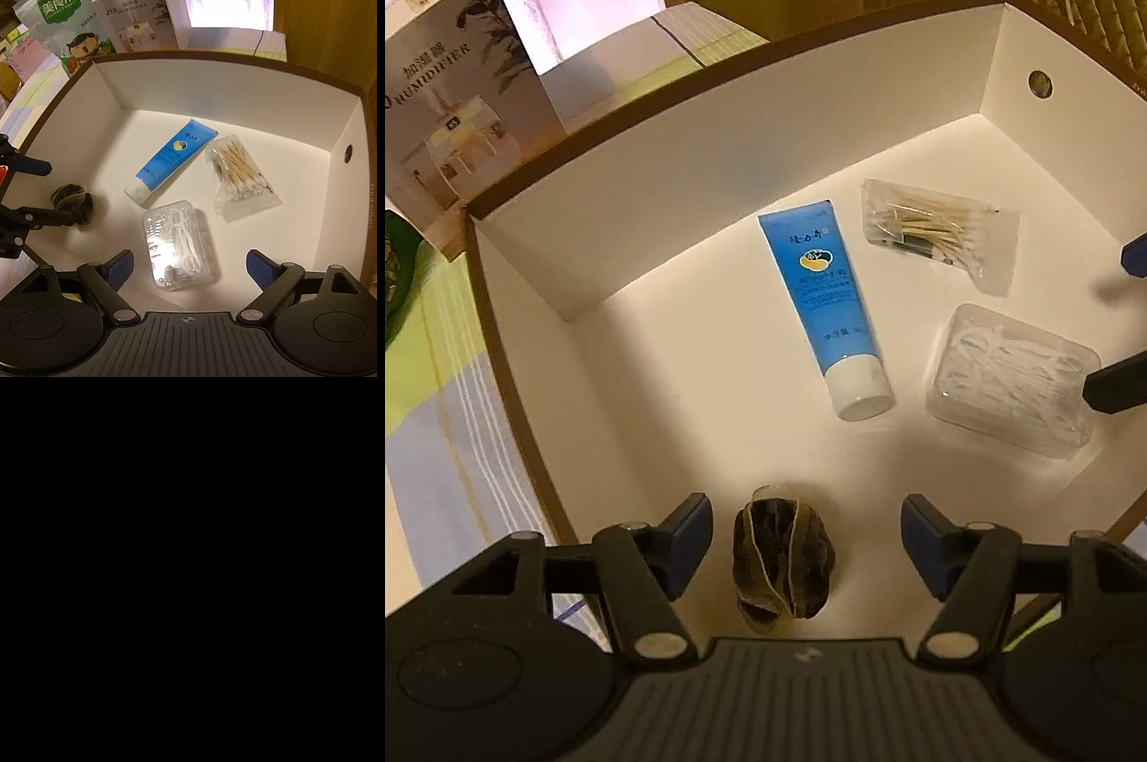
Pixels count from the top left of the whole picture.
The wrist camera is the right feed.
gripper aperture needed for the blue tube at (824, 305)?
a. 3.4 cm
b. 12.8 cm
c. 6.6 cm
a. 3.4 cm

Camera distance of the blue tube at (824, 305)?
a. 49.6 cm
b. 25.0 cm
b. 25.0 cm

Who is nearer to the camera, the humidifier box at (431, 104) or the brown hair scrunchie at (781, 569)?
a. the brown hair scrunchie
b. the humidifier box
a. the brown hair scrunchie

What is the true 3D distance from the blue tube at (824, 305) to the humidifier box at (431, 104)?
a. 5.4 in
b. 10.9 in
b. 10.9 in

